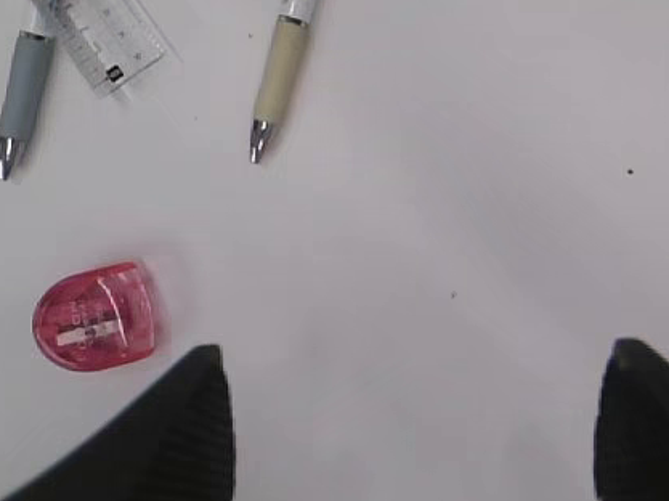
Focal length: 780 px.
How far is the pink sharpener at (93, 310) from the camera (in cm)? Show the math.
Physical span ≈ 3.6 cm
Edge pixels: (84, 271), (108, 368)
Span in pixels = √((108 - 84)² + (368 - 271)²) = 100 px
Distance from the camera = focal length · physical span / span in pixels = 780 · 3.6 / 100 = 28.1 cm
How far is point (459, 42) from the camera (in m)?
0.29
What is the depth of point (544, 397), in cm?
29.5
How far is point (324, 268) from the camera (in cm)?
29.9
